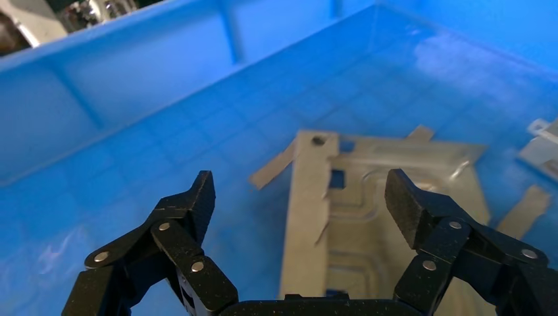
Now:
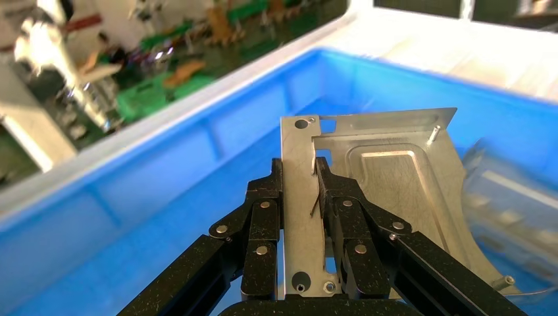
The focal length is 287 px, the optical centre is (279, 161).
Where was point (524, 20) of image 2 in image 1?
out of view
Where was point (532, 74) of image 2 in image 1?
out of view
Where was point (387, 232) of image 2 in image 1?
on the gripper
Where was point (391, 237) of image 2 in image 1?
on the gripper
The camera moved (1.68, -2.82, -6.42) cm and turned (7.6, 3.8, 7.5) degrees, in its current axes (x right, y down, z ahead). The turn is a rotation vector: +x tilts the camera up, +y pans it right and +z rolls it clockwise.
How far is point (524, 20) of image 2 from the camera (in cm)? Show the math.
Match in image 1: out of view, so can't triangulate
Depth ~ 133.5 cm
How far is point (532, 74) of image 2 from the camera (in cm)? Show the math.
Match in image 1: out of view, so can't triangulate
Depth ~ 38.6 cm
